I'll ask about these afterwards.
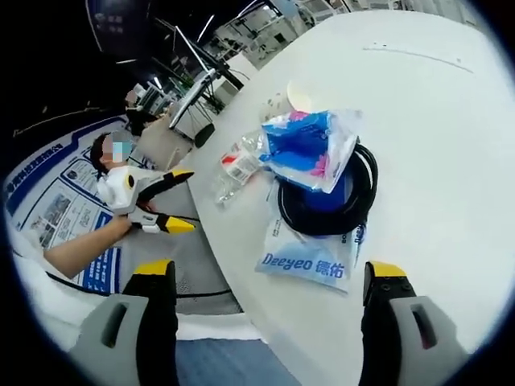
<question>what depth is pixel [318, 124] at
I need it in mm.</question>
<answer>140 millimetres</answer>
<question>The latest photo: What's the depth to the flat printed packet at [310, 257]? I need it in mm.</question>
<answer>159 millimetres</answer>
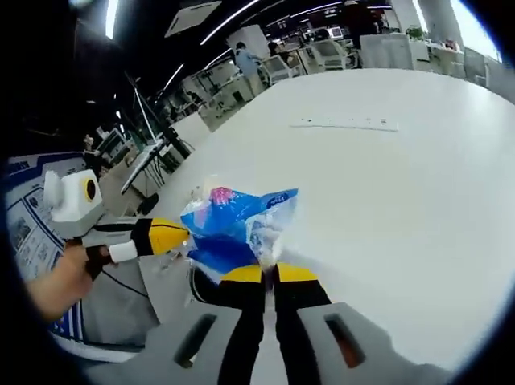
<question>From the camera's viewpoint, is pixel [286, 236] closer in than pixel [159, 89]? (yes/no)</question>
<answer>yes</answer>
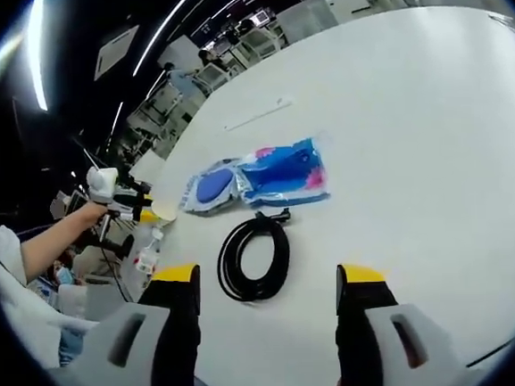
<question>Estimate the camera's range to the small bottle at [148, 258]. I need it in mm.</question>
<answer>382 millimetres</answer>
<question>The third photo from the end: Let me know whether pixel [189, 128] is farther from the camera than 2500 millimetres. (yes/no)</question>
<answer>no</answer>
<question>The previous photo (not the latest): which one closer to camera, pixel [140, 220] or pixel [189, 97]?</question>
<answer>pixel [140, 220]</answer>
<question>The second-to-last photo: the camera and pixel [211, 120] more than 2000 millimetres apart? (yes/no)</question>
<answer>yes</answer>
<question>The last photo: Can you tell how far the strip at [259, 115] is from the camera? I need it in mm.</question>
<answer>442 millimetres</answer>
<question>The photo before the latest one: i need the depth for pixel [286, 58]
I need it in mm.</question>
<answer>2303 millimetres</answer>
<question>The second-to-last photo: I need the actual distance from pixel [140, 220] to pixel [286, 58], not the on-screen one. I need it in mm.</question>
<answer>3195 millimetres</answer>
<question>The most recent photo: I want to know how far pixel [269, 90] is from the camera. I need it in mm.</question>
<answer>503 millimetres</answer>
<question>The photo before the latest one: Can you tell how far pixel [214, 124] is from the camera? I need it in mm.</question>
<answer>3916 millimetres</answer>
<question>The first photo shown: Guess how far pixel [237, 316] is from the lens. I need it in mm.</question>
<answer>187 millimetres</answer>
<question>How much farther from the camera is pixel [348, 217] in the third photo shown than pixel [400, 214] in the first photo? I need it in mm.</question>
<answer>57 millimetres</answer>
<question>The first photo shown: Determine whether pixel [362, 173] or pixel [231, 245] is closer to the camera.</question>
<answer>pixel [362, 173]</answer>
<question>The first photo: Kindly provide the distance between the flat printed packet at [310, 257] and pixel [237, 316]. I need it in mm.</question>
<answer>142 millimetres</answer>
